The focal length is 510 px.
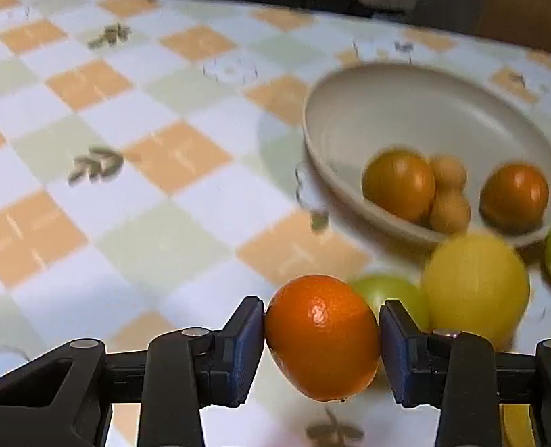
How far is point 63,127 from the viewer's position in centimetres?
33.0

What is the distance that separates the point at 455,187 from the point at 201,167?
16.5 cm

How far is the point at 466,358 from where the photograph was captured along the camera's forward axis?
0.09 meters

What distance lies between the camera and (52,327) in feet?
0.76

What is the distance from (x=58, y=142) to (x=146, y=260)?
0.12 meters

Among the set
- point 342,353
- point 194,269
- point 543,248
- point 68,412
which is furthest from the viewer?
point 543,248

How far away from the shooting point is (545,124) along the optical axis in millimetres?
421

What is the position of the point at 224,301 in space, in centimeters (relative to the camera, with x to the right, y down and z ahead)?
(-2.6, 4.0, 25.9)

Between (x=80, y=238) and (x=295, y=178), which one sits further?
(x=295, y=178)

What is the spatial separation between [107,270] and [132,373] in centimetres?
17.2

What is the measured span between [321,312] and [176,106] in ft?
0.85

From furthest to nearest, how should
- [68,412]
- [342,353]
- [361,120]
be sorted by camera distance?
[361,120] → [342,353] → [68,412]

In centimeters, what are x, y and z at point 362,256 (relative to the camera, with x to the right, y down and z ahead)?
(5.0, 1.9, 29.1)

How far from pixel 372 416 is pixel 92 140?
247 millimetres

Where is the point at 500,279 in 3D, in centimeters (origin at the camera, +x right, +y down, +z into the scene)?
(10.8, 2.8, 22.5)

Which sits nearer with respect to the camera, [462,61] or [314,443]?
[314,443]

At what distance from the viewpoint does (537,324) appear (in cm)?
26.8

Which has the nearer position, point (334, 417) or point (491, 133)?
point (334, 417)

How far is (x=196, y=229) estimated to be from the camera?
288 mm

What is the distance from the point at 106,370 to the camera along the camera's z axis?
0.10 meters

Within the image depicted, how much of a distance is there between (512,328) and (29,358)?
23.6 cm

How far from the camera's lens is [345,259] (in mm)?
287

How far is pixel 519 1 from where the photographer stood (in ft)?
2.10
